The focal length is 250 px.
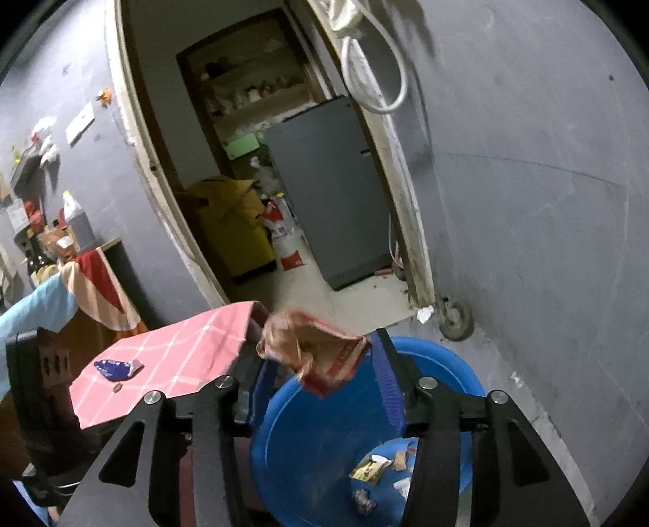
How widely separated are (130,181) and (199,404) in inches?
34.10

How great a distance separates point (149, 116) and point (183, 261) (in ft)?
1.83

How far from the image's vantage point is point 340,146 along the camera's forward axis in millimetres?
979

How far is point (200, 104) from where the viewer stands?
57.87 inches

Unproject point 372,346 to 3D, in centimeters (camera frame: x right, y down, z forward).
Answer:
(2.4, 3.6, 11.2)

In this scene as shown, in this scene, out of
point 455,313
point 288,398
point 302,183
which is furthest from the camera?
point 302,183

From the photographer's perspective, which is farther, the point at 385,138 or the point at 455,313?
the point at 455,313

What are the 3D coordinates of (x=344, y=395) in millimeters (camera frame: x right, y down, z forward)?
(35, 194, 352)

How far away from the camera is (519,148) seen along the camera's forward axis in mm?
301

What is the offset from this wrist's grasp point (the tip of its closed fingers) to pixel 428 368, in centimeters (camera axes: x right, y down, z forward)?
(13.2, 8.5, 14.4)

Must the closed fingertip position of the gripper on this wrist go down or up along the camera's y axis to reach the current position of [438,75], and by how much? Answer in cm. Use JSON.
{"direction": "up", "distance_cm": 49.2}

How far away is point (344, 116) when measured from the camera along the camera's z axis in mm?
930

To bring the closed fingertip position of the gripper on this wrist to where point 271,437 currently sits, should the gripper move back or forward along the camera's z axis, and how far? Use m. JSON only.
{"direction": "forward", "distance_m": 0.130}

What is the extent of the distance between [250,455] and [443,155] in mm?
767

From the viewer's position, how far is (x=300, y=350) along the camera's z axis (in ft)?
0.34

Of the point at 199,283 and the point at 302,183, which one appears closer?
the point at 199,283

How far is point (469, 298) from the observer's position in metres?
0.75

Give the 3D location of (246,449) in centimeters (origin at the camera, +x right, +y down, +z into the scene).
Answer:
(-9.3, 21.9, 23.7)

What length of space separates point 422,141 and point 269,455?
81.1 centimetres

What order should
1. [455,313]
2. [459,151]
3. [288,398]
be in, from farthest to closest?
[455,313], [459,151], [288,398]

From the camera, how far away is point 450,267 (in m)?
0.82

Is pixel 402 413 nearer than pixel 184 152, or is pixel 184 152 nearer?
pixel 402 413

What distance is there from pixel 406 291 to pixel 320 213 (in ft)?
1.69

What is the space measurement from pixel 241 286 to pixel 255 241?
368 mm

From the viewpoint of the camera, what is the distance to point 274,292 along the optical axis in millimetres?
1533

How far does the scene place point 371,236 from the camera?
1156 millimetres

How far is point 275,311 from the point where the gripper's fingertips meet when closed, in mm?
1254
